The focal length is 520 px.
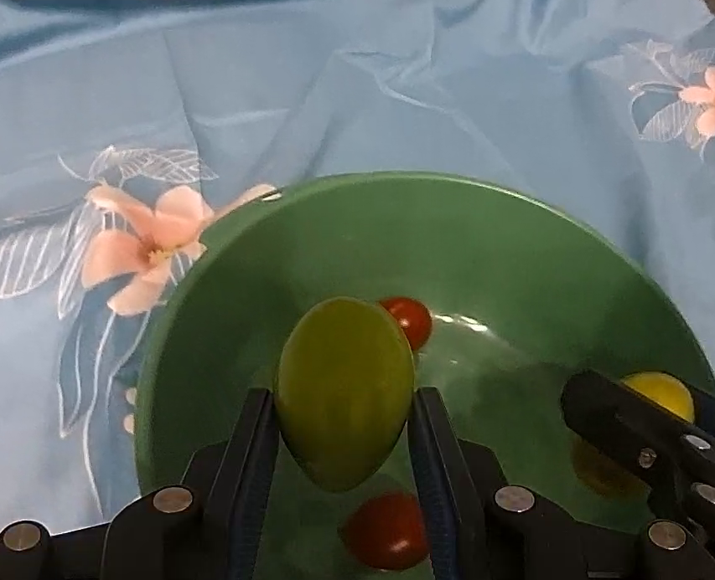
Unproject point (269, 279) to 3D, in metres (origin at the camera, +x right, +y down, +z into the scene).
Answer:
(-0.034, -0.004, 0.198)

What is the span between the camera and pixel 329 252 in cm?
21.4

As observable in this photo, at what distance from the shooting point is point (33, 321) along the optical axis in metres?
0.21

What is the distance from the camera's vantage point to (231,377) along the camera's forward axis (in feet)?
0.63

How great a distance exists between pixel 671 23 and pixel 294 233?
557mm

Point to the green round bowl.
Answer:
(670, 300)

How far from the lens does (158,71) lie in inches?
13.70

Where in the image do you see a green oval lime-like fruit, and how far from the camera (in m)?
(344, 393), 0.107 m

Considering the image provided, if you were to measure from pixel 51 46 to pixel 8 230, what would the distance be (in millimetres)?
270

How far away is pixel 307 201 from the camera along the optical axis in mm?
192

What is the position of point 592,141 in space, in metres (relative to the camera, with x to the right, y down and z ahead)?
(0.208, -0.129, 0.409)

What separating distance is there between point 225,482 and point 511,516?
1.93 inches

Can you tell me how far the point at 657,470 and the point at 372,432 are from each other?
7.0cm

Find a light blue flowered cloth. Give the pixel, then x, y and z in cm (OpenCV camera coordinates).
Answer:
(351, 99), at (-0.4, -13.5, 34.8)

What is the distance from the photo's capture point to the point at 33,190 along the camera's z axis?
10.38 inches

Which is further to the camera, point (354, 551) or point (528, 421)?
point (528, 421)

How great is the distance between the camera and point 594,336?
218 millimetres

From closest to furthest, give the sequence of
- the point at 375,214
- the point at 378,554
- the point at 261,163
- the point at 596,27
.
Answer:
the point at 378,554 < the point at 375,214 < the point at 261,163 < the point at 596,27

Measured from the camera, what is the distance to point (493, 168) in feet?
1.14

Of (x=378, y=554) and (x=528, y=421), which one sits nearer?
(x=378, y=554)
